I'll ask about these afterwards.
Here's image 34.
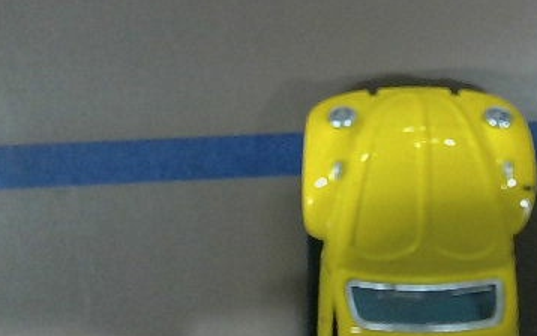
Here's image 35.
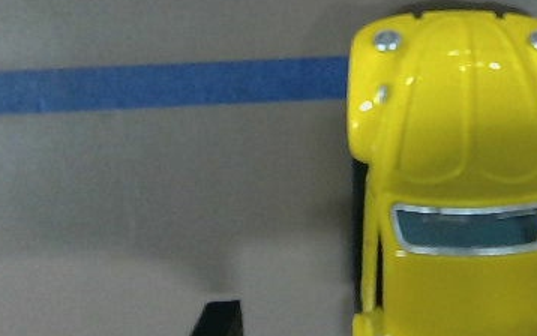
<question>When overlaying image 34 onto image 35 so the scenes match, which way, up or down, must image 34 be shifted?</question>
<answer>up</answer>
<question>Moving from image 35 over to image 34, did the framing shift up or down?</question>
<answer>up</answer>
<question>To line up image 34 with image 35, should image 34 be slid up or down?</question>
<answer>up</answer>
